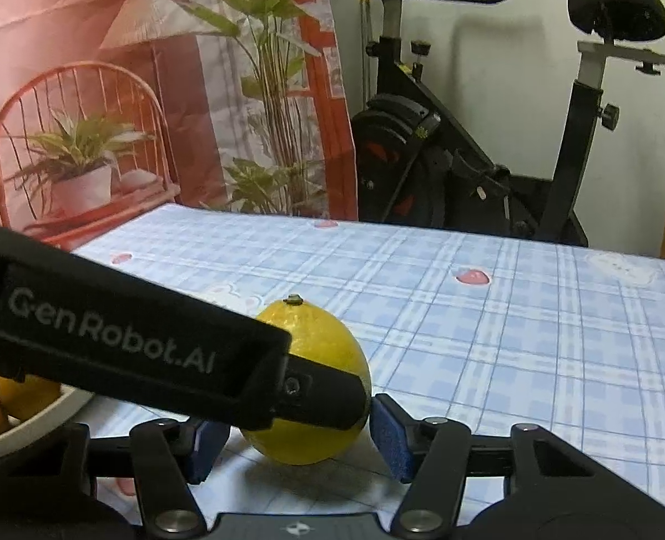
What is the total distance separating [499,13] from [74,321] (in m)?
1.316

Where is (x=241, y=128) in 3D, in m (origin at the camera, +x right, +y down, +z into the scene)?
(-0.216, -0.351, 0.960)

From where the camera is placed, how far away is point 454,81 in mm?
1221

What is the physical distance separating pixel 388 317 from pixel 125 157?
0.798 metres

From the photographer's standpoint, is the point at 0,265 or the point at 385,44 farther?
the point at 385,44

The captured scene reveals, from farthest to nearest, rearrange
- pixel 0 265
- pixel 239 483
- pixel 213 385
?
1. pixel 239 483
2. pixel 213 385
3. pixel 0 265

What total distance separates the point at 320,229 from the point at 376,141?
0.856 m

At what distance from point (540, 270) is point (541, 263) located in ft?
0.046

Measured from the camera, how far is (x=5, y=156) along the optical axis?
0.645 metres

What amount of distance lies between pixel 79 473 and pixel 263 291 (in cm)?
25.0

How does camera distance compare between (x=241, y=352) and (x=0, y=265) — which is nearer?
(x=0, y=265)

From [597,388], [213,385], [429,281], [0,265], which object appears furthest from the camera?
[429,281]

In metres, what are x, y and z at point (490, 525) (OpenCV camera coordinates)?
(0.025, 0.038, 0.051)

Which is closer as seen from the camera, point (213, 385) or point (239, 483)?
point (213, 385)

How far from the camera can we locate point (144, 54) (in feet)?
2.502

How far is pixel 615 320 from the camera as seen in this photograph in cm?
22.4

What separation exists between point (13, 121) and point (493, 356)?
3.052ft

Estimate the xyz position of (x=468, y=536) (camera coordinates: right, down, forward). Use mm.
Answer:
(21, 39, 50)

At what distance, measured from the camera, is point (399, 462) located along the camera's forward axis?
0.315 feet

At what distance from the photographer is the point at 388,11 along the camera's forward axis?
0.977m

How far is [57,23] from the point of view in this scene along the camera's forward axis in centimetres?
61.6

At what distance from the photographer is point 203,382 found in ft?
0.241

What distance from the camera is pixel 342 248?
1.206 ft
